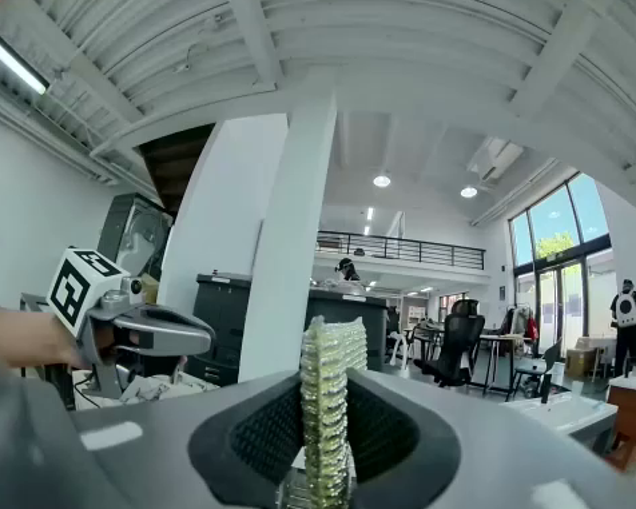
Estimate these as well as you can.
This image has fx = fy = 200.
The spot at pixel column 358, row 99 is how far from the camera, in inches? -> 46.8 in
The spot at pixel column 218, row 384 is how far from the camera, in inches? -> 39.6 in
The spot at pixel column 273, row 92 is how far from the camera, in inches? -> 47.3 in
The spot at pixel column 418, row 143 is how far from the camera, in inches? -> 173.9 in
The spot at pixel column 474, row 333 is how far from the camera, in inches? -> 58.2 in
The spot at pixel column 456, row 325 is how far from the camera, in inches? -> 59.6 in
